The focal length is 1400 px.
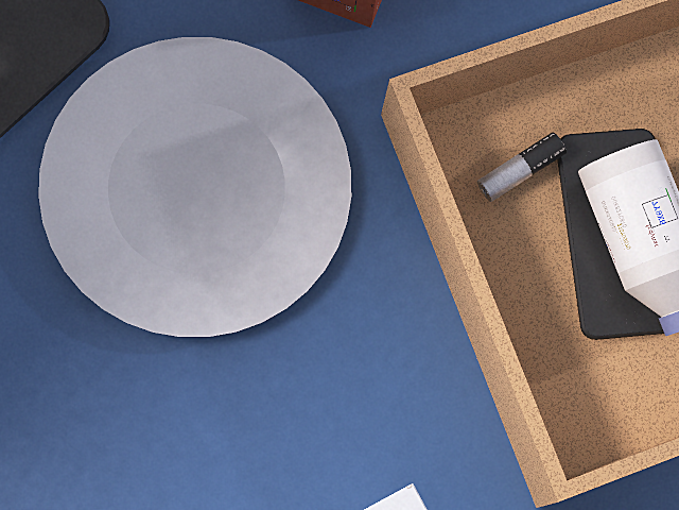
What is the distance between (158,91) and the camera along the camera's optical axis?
1.005 metres

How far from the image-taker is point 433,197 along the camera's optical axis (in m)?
0.939

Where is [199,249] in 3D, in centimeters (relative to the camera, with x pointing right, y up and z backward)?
(-9.8, 0.4, -98.6)

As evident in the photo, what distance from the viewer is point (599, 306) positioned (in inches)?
38.71

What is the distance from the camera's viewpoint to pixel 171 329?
3.153 feet

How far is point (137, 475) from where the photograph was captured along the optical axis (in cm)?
95.2

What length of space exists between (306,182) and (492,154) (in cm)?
13.7

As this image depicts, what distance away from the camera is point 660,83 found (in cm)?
103.2

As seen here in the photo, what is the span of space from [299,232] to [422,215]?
89 mm

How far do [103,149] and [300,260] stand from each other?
0.532ft

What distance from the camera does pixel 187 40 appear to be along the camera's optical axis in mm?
1008

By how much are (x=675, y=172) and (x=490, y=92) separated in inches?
5.74

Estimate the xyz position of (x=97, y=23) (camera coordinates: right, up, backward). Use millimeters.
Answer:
(-175, 167, -1013)

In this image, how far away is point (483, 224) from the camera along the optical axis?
3.284ft

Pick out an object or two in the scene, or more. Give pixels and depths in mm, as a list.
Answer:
- plate (194, 187): 996 mm
- bottle (648, 233): 935 mm
- battery (521, 167): 988 mm
